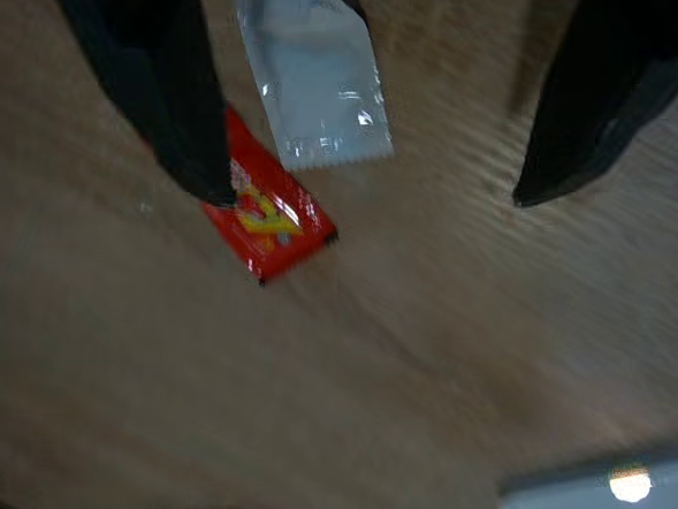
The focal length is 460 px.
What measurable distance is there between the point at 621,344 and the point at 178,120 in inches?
6.83

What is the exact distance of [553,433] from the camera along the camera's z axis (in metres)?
0.205

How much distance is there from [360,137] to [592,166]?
83 millimetres

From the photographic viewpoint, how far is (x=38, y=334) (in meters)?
0.281

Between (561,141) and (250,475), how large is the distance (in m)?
0.295

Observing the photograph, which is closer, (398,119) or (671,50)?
(671,50)

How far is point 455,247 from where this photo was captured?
0.547 ft

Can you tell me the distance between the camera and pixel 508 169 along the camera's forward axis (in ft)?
0.478

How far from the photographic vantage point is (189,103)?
0.079 metres

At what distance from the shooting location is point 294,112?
0.151 meters

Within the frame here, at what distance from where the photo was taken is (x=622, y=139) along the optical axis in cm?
7.6

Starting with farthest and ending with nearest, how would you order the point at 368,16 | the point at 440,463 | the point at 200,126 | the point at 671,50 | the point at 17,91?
the point at 440,463 → the point at 17,91 → the point at 368,16 → the point at 200,126 → the point at 671,50

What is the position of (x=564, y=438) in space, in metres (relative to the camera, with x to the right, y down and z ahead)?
(0.103, 0.083, 0.204)

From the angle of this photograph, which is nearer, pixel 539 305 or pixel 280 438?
pixel 539 305

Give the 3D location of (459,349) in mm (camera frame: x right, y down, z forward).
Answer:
(52, 41, 194)

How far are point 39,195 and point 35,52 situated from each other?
0.069 meters

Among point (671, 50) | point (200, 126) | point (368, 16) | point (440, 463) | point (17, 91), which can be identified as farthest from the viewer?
point (440, 463)

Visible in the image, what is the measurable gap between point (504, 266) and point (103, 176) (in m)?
0.168

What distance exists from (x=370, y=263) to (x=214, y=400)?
146mm

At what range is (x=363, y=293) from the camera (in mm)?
191

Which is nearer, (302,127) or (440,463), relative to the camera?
(302,127)

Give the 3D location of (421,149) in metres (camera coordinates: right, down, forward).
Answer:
(0.027, -0.035, 0.149)

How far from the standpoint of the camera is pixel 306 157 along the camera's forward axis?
160 millimetres
